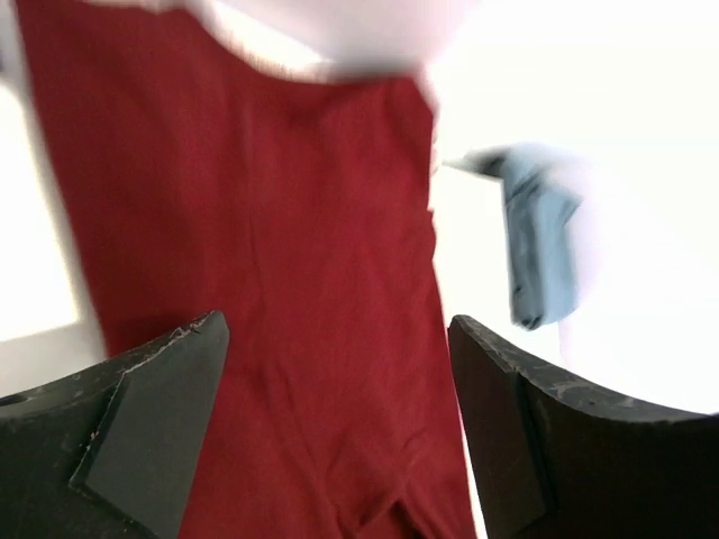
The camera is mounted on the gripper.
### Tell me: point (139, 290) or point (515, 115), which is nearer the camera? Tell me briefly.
Point (139, 290).

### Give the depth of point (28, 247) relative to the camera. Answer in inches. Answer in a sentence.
The camera is 5.2 inches from point (28, 247).

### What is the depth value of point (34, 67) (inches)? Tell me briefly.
Roughly 5.4 inches.

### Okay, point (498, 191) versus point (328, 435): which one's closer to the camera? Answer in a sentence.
The nearer one is point (328, 435).

